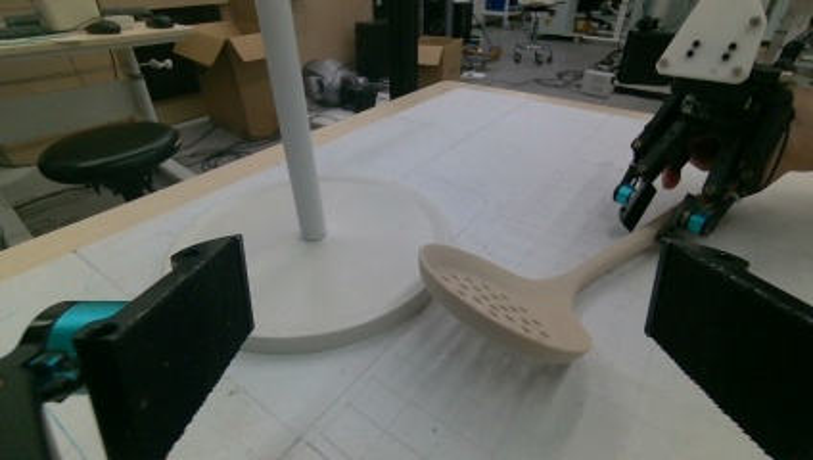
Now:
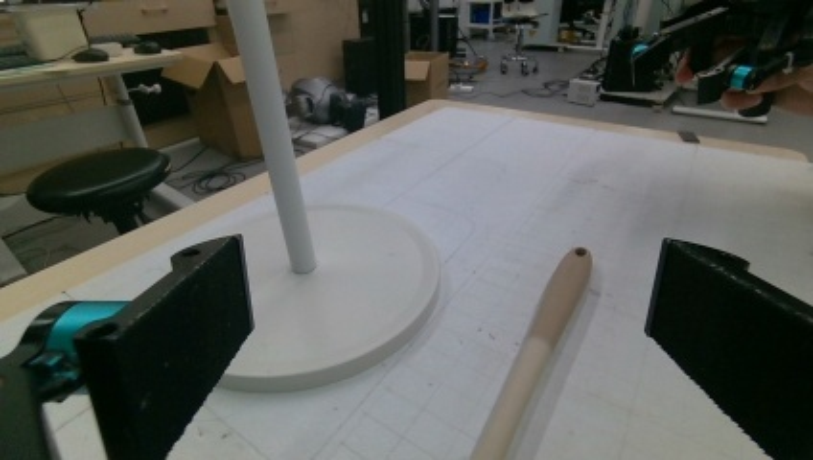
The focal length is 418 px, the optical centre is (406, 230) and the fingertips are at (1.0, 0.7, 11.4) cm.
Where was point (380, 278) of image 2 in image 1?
[390, 249]
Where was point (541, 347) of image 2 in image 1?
[551, 322]
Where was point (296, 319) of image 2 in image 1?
[304, 284]
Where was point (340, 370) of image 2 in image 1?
[348, 335]
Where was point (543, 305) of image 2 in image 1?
[554, 281]
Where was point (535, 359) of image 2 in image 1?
[544, 333]
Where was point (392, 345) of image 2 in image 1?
[401, 313]
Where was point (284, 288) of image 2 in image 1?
[293, 254]
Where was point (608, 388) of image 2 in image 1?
[619, 363]
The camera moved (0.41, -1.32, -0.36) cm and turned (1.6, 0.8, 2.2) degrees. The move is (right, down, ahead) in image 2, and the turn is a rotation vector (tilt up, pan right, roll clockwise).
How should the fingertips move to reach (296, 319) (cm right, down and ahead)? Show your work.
Match in image 1: (304, 284)
Lens distortion: small
Without the rotation = (304, 284) rotated by (-1.6, -0.8, -2.2) degrees = (300, 300)
Disparity in y = 300 − 319 = -19 px
Pixels from centre = 300 − 230 = 70 px
Depth = (focal length × move down − pixels from centre × move ahead) ÷ disparity = (418 × (-1.32) − 70 × (-0.36)) ÷ (-19) = (-551.76 − (-25.2)) ÷ (-19) = -526.56 ÷ (-19) = 27.7 cm
Right of the camera = (x − centre x) × depth ÷ focal length = (296 − 406) × 27.7 ÷ 418 = -7.3 cm
Down from the camera = (y − centre y) × depth ÷ focal length = (319 − 230) × 27.7 ÷ 418 = 5.9 cm
Offset = (right, down, depth) − fingertips = (-7.3, 5.9, 27.7) − (1.0, 0.7, 11.4) = (-8.3, 5.2, 16.3) cm
If I closed now, would that point be between the fingertips? no
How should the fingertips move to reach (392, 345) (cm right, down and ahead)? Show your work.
Match in image 1: (401, 313)
Lens distortion: small
Without the rotation = (401, 313) rotated by (-1.6, -0.8, -2.2) degrees = (399, 325)
Disparity in y = 325 − 345 = -20 px
Pixels from centre = 325 − 230 = 95 px
Depth = (focal length × move down − pixels from centre × move ahead) ÷ disparity = (418 × (-1.32) − 95 × (-0.36)) ÷ (-20) = (-551.76 − (-34.2)) ÷ (-20) = -517.56 ÷ (-20) = 25.9 cm
Right of the camera = (x − centre x) × depth ÷ focal length = (392 − 406) × 25.9 ÷ 418 = -0.9 cm
Down from the camera = (y − centre y) × depth ÷ focal length = (345 − 230) × 25.9 ÷ 418 = 7.1 cm
Offset = (right, down, depth) − fingertips = (-0.9, 7.1, 25.9) − (1.0, 0.7, 11.4) = (-1.9, 6.4, 14.5) cm
If I closed now, would that point be between the fingertips? no
